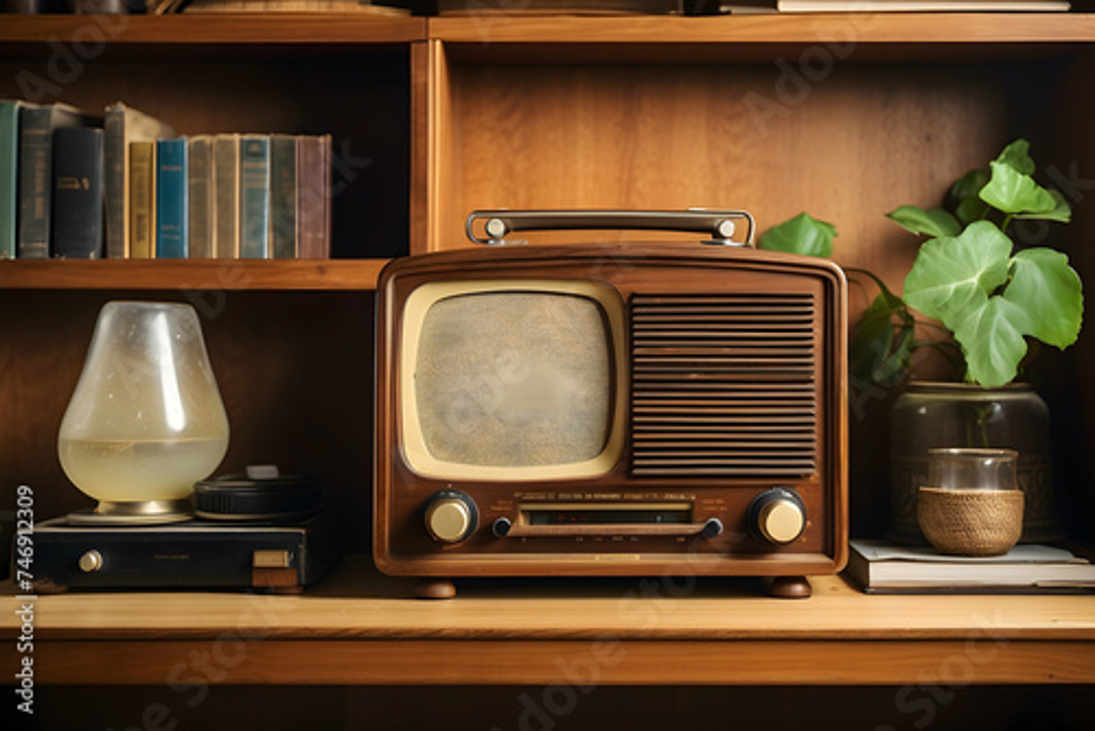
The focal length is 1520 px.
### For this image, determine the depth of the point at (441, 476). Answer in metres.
1.201 m

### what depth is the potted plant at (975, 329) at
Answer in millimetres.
1241 mm

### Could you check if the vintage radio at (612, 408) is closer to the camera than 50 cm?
No

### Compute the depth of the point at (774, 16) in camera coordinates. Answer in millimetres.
1317 mm

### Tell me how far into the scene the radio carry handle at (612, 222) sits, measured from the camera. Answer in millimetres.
1266 mm

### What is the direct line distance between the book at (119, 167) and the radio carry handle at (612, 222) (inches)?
17.5 in

